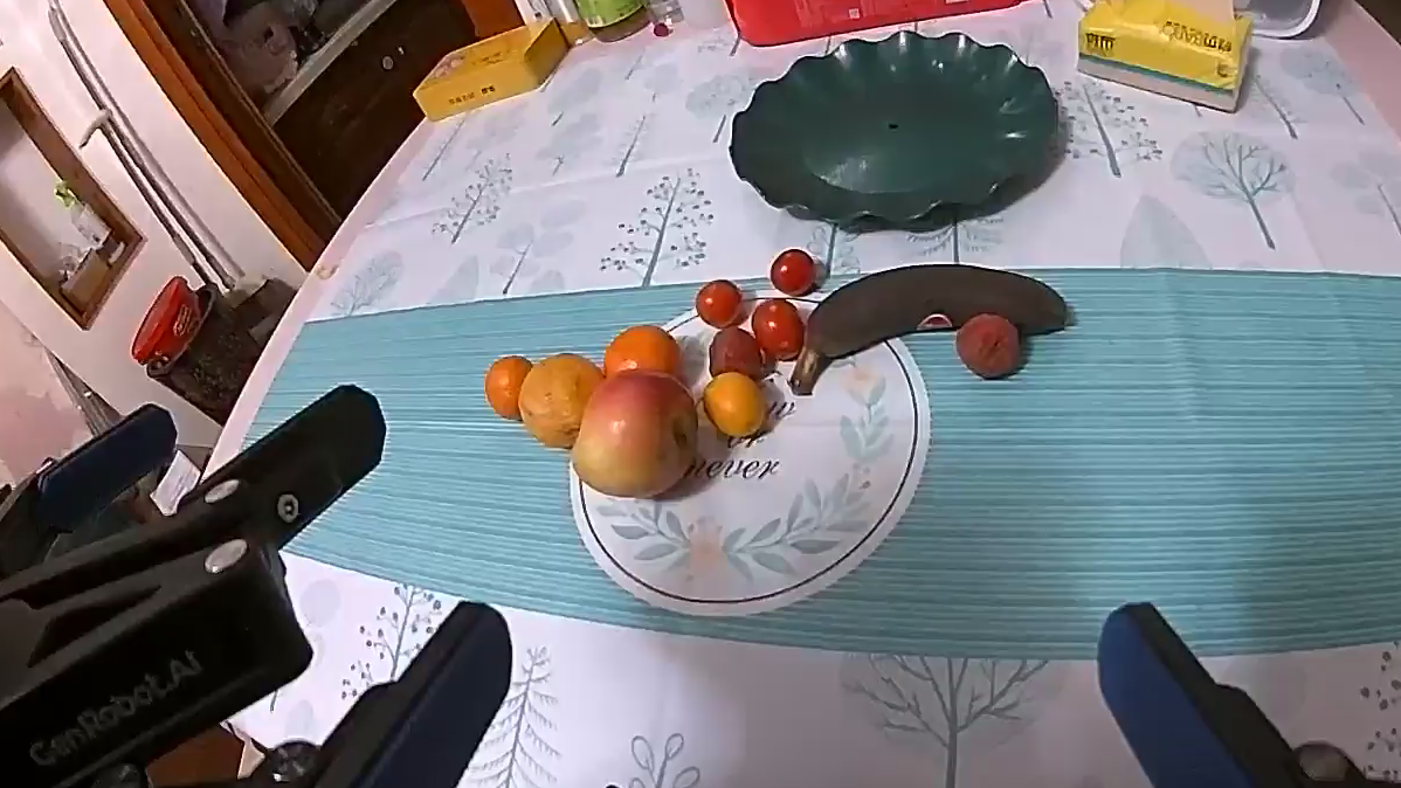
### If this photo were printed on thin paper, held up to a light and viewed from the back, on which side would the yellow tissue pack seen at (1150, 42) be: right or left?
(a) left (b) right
a

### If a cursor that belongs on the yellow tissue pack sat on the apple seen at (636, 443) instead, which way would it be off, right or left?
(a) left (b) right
a

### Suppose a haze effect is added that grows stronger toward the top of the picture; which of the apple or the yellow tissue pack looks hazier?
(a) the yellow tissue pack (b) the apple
a

